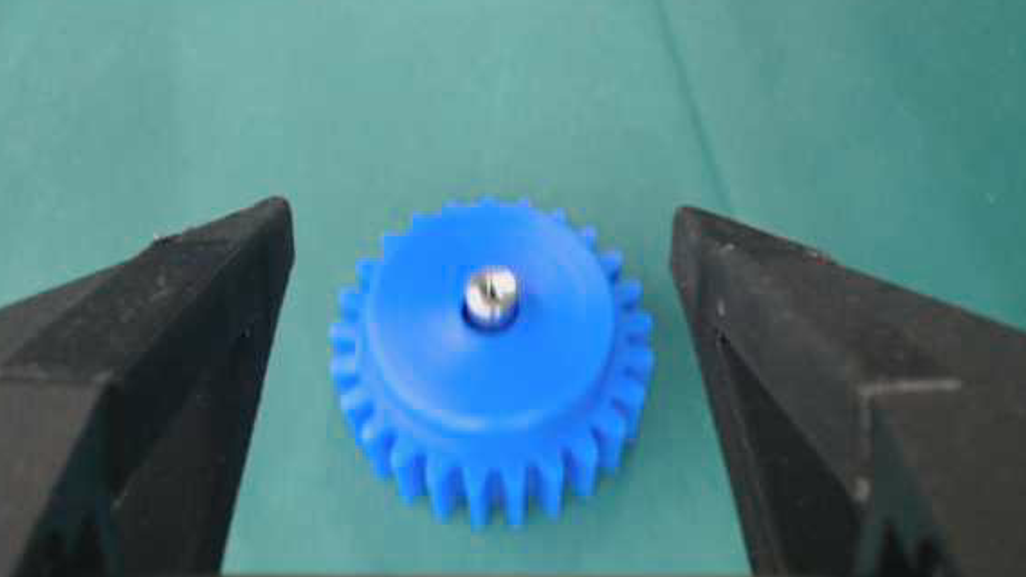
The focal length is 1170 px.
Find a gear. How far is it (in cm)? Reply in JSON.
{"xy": [491, 377], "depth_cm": 26.4}
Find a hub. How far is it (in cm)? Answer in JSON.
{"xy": [491, 293], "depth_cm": 26.9}
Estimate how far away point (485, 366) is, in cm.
26.6
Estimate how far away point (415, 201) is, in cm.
34.0
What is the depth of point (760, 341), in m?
0.130
